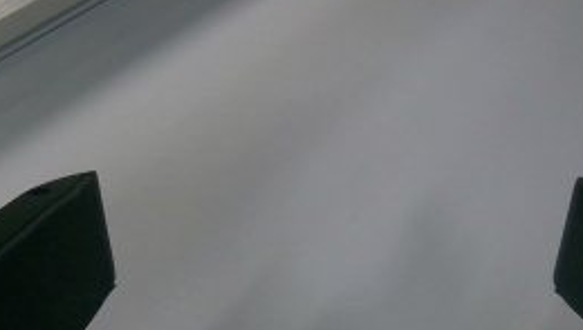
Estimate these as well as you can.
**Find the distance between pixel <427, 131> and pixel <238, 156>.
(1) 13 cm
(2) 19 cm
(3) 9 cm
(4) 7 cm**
4

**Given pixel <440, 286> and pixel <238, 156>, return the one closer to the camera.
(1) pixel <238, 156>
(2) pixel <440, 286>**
2

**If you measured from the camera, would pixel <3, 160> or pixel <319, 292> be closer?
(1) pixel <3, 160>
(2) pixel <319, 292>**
2

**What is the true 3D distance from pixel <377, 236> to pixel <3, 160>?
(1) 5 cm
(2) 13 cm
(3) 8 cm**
2

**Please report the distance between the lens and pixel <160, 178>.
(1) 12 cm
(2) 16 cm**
2

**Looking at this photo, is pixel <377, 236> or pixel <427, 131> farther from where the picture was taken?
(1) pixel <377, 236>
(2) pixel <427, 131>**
2

